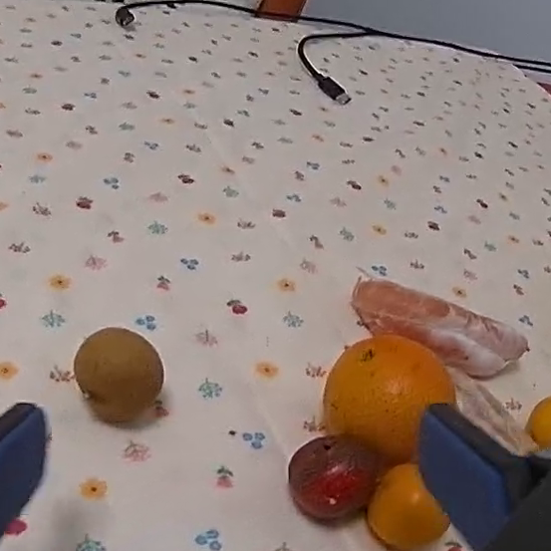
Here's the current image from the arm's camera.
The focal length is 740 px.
Input: In a mirror-image copy of this picture, where would the kiwi @ [119, 368] be relative to the dark red fruit @ [334, 476]: right or left?
Output: right
Input: Knock the kiwi @ [119, 368] into the dark red fruit @ [334, 476]: which way does the dark red fruit @ [334, 476] go on camera, right or left?
Output: right
